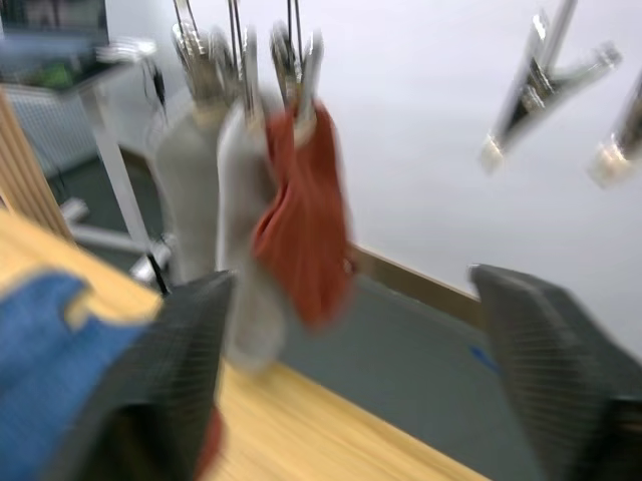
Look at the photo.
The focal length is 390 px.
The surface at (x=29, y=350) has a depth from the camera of 28 centimetres.
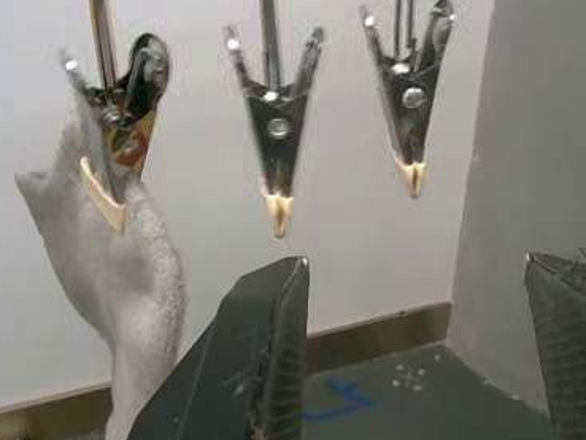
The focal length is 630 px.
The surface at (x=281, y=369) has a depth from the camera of 7 centimetres.
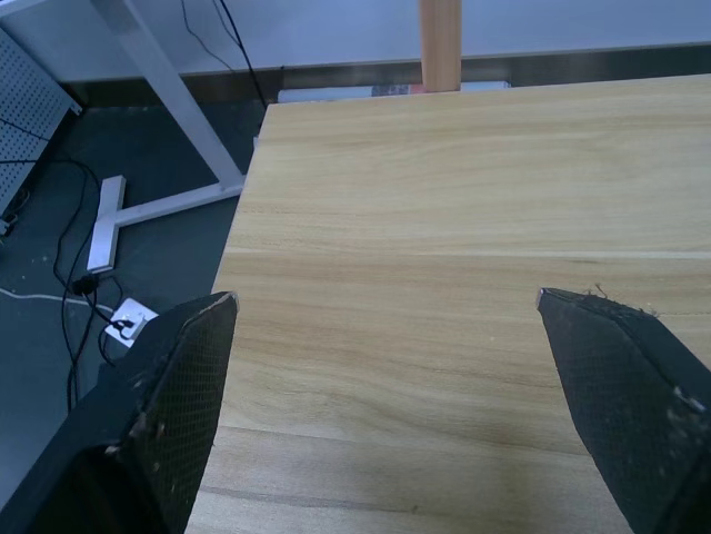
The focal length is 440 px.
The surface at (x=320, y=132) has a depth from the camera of 24 centimetres.
